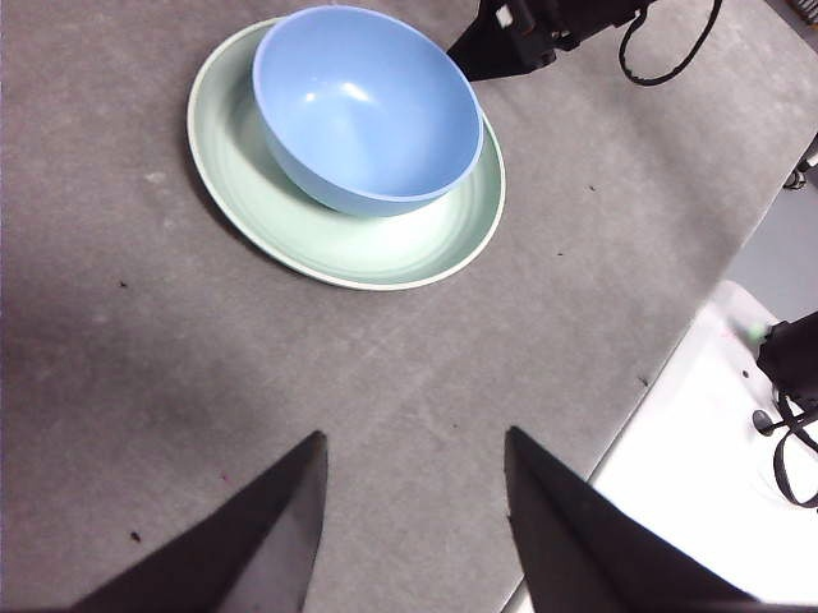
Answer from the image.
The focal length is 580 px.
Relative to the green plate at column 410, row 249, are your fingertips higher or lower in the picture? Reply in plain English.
The fingertips are lower in the picture.

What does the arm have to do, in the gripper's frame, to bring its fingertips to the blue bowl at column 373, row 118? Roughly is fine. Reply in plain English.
Approximately 32 millimetres left, 53 millimetres up and 316 millimetres forward.

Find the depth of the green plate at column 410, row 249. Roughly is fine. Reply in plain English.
About 372 millimetres.

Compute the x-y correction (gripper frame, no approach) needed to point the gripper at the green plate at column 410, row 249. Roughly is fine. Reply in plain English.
The sideways and vertical offset from the gripper's axis to the green plate at column 410, row 249 is 6 millimetres left and 24 millimetres down.

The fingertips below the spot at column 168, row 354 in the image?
Yes.

